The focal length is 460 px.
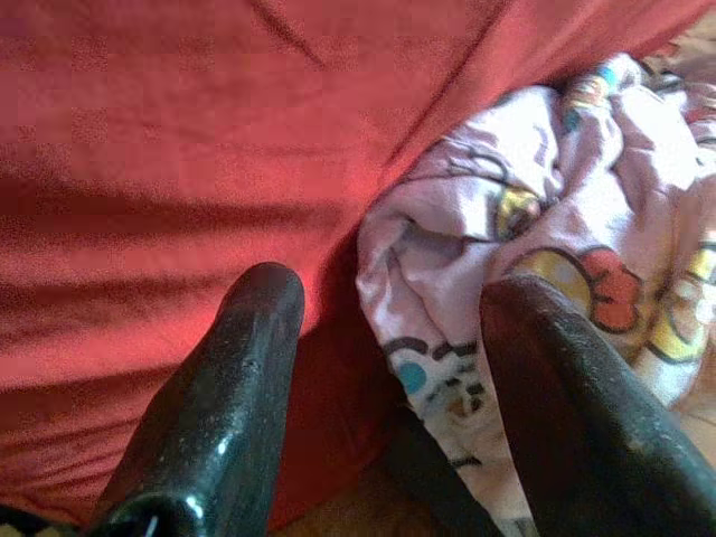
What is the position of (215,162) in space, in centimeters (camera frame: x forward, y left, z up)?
(12.9, 4.1, 3.0)

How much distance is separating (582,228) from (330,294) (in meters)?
0.186

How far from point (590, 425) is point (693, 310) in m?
0.254

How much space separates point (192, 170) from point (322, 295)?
0.728 feet

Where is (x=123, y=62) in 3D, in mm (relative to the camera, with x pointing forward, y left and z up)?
(89, 47, 41)

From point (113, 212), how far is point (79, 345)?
0.225ft

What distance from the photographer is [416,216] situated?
0.339 meters

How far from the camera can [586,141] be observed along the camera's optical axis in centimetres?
38.0

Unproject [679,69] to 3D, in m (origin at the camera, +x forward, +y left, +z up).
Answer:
(0.699, -0.504, 0.310)

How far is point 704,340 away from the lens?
27.1 centimetres

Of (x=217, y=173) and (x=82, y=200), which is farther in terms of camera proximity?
(x=217, y=173)

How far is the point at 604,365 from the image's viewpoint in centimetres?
6.6

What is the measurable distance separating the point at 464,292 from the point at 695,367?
0.481 feet

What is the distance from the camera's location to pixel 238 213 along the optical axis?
15.9 centimetres

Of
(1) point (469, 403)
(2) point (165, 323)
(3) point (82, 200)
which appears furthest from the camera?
(1) point (469, 403)

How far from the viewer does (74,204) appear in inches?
4.14

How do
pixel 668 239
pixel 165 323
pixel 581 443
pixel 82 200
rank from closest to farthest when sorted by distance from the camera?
1. pixel 581 443
2. pixel 82 200
3. pixel 165 323
4. pixel 668 239

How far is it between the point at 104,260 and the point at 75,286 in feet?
0.040

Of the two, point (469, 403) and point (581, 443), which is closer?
point (581, 443)

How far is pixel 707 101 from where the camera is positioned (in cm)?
58.4

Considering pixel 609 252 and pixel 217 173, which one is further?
pixel 609 252

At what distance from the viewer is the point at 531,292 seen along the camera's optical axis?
0.087m

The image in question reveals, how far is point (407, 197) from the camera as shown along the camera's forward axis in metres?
0.337
